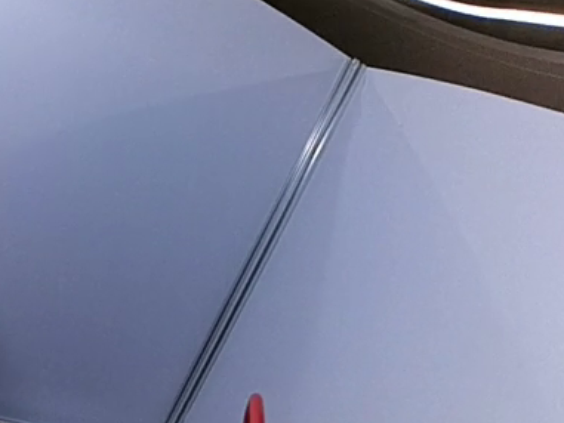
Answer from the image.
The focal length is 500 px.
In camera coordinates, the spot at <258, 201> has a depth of 99.4 cm.
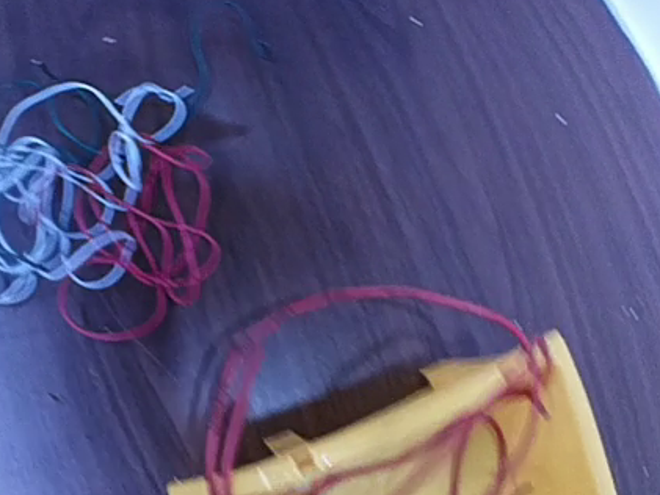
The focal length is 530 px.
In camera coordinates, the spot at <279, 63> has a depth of 30.4 cm.
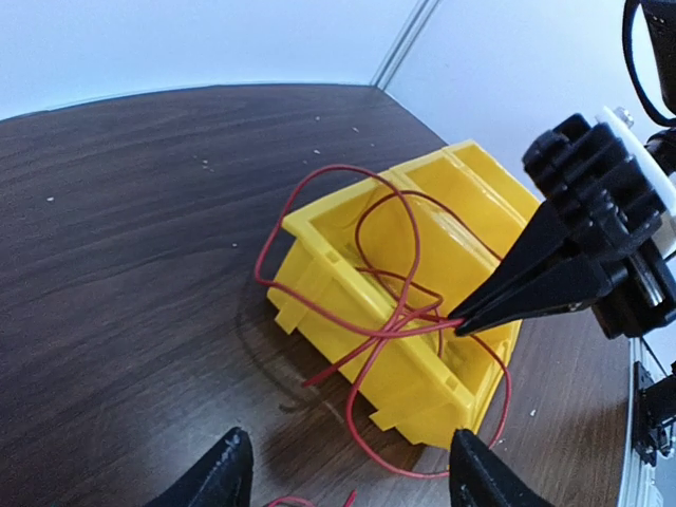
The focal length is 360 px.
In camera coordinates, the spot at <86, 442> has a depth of 13.3 cm.
